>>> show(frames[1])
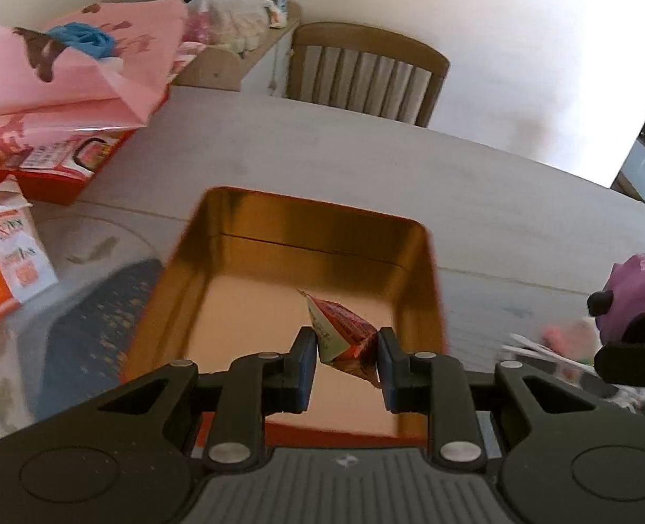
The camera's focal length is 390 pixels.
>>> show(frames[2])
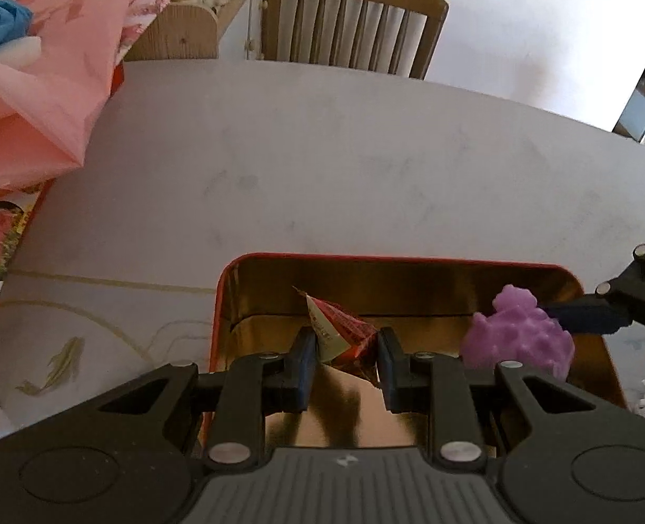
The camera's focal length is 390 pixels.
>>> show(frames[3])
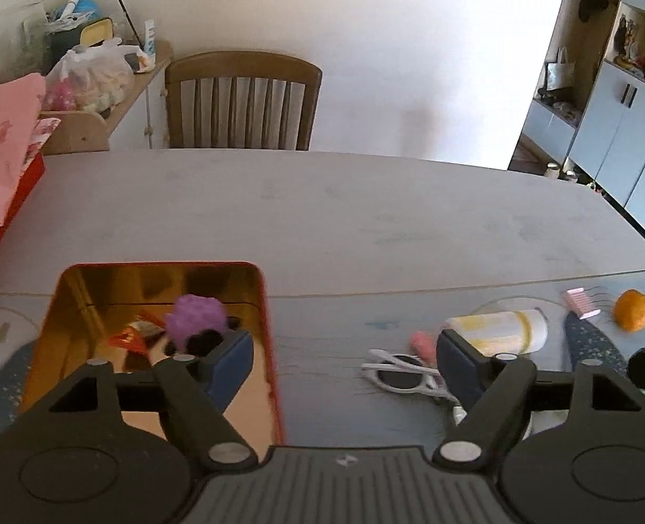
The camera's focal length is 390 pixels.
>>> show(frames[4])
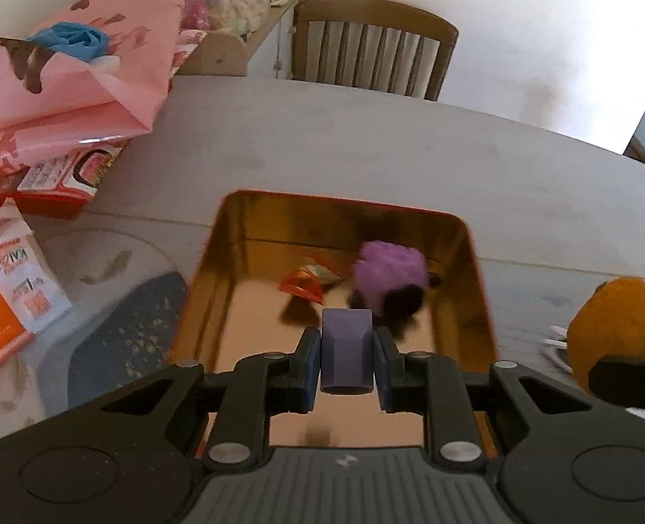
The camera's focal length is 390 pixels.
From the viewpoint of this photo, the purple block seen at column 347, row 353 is 14.6 centimetres away.
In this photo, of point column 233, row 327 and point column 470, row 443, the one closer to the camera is point column 470, row 443.
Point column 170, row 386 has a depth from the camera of 8.9 centimetres.
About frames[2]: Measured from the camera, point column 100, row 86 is 14.4 centimetres away.
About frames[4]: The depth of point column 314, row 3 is 87.9 centimetres.
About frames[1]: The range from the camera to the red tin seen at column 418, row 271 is 30.4 centimetres.
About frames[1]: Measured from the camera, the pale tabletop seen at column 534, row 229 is 44.4 centimetres away.
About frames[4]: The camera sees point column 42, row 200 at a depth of 31.1 centimetres.
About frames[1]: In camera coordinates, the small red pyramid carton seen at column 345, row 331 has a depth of 14.8 centimetres.
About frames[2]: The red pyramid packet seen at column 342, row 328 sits 15.0 centimetres from the camera.
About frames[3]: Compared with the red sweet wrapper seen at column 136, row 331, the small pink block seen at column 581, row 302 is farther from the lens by 12.6 centimetres.
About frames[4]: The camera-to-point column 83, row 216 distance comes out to 33.5 centimetres.
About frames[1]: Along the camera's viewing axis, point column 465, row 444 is 6.1 centimetres out.
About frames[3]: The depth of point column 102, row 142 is 56.0 centimetres.
